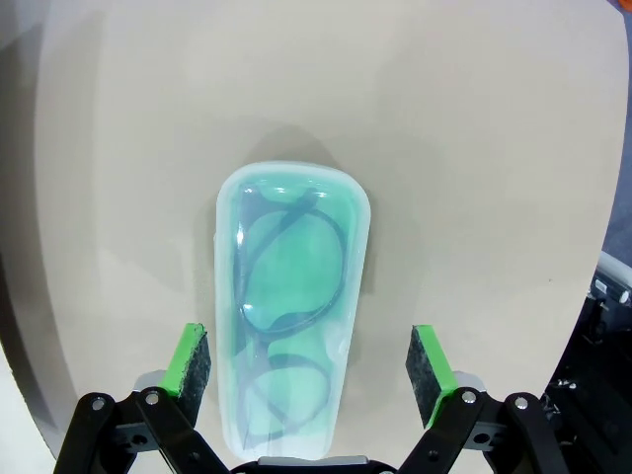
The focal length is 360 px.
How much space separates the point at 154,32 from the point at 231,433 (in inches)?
8.47

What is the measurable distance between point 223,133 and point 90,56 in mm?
82

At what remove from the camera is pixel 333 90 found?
0.145 meters

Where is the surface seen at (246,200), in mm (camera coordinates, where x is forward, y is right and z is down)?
(140, -28, -17)

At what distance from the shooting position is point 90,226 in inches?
6.21

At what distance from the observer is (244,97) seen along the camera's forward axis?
0.143 m

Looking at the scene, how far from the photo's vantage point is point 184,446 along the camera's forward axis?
73mm

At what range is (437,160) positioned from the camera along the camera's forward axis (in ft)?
0.513

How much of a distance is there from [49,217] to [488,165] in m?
0.230

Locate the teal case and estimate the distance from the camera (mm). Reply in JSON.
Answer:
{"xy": [291, 297], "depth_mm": 156}

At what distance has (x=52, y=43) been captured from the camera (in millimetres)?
125

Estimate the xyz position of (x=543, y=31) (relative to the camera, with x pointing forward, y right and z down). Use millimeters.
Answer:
(135, 119, -111)

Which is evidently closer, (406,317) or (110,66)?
(110,66)

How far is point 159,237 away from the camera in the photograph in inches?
6.37

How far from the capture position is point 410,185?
0.524 feet

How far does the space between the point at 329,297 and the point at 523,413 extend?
96 millimetres

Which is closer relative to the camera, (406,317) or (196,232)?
(196,232)

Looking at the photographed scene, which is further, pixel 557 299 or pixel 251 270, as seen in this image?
pixel 557 299
